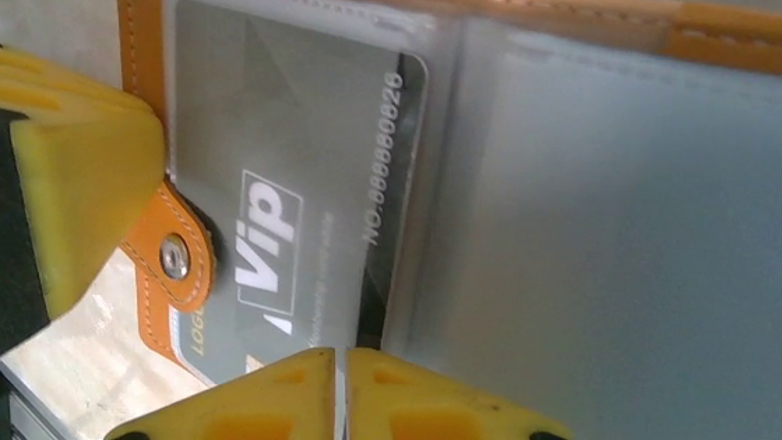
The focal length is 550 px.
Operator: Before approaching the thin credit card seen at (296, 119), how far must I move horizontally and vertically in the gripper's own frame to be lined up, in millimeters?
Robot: left by 7mm, then up by 40mm
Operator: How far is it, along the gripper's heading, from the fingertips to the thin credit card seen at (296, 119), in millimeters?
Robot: 17mm
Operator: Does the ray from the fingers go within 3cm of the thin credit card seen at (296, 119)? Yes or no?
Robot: no
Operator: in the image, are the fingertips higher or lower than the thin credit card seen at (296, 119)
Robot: lower
